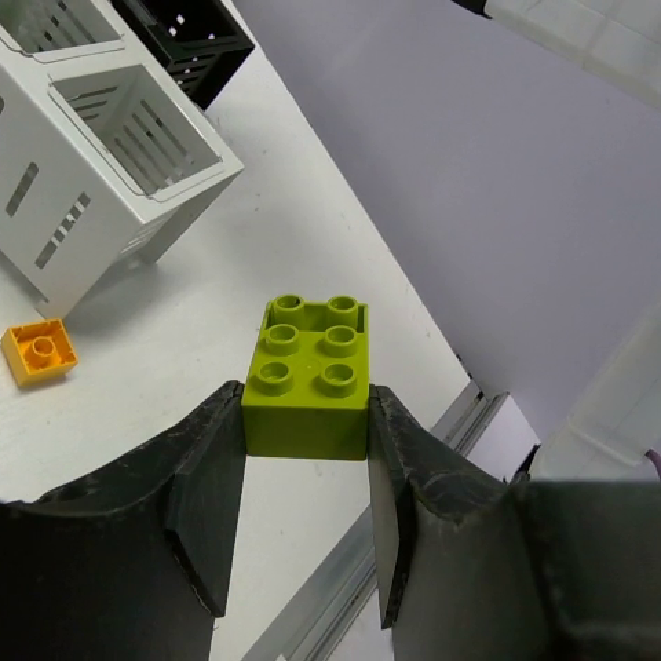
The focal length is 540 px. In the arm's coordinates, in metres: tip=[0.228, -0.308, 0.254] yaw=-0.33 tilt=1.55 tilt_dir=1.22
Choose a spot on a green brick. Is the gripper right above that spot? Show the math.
Green brick: at (305, 398)
Where the gripper would land: (307, 396)
Error right in the image ≈ -0.010 m
Error up in the image ≈ -0.009 m
Image right, in the arm's axes = (cos(yaw), sin(yaw)) = (cos(-0.33), sin(-0.33)) = (0.946, -0.324)
Image up, in the arm's axes = (-sin(yaw), cos(yaw)) = (0.324, 0.946)
Move = error right · image right + error up · image up = -0.010 · (0.946, -0.324) + (-0.009) · (0.324, 0.946) = (-0.012, -0.005) m
New position = tip + move = (0.228, -0.308) + (-0.012, -0.005) = (0.216, -0.313) m
Distance to move = √((-0.012)² + (-0.005)²) = 0.013 m
Lined up (within 0.02 m)? 0.013 < 0.02, so yes
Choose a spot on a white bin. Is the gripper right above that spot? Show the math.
White bin: at (42, 116)
Where the gripper would land: (307, 396)
Error right in the image ≈ -0.092 m
Error up in the image ≈ 0.172 m
Image right, in the arm's axes = (cos(yaw), sin(yaw)) = (cos(-0.33), sin(-0.33)) = (0.946, -0.324)
Image up, in the arm's axes = (-sin(yaw), cos(yaw)) = (0.324, 0.946)
Move = error right · image right + error up · image up = -0.092 · (0.946, -0.324) + 0.172 · (0.324, 0.946) = (-0.031, 0.193) m
New position = tip + move = (0.228, -0.308) + (-0.031, 0.193) = (0.197, -0.115) m
Distance to move = √((-0.031)² + 0.193²) = 0.195 m
Lined up (within 0.02 m)? 0.195 ≥ 0.02, so no
